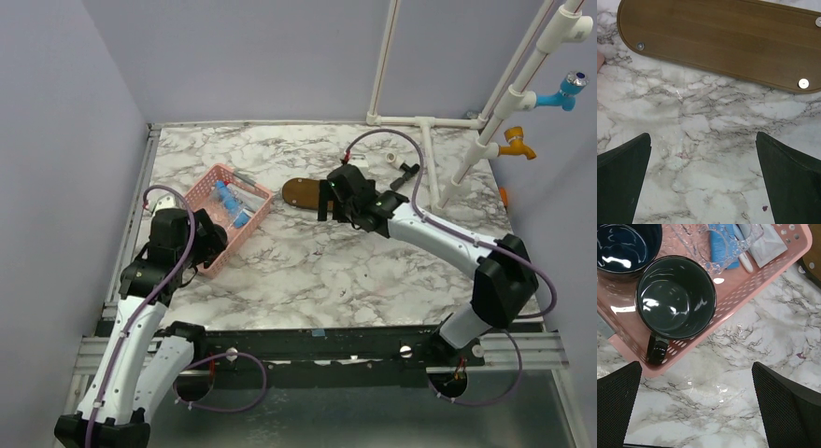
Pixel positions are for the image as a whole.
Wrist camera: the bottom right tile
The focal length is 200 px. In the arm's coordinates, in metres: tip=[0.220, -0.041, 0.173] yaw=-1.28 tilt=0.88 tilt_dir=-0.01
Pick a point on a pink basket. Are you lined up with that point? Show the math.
Pink basket: pixel (753, 281)
Where the gripper would land, going straight down: (675, 354)
Gap right in the picture ≈ 0.125 m
Gap up in the picture ≈ 0.101 m
Picture right, in the arm's axes = (cos(yaw), sin(yaw)) = (cos(-1.28), sin(-1.28)) = (0.287, -0.958)
Picture up, in the arm's axes = (-sin(yaw), cos(yaw)) = (0.958, 0.287)
Move = gap right × picture right + gap up × picture up = 0.125 × (0.287, -0.958) + 0.101 × (0.958, 0.287) = (0.133, -0.091) m
Goal = tip + move = (0.220, -0.041) + (0.133, -0.091) = (0.353, -0.132) m
Length of the move = √(0.133² + (-0.091)²) = 0.161 m
Lined up (within 0.02 m)? 0.161 ≥ 0.02, so no
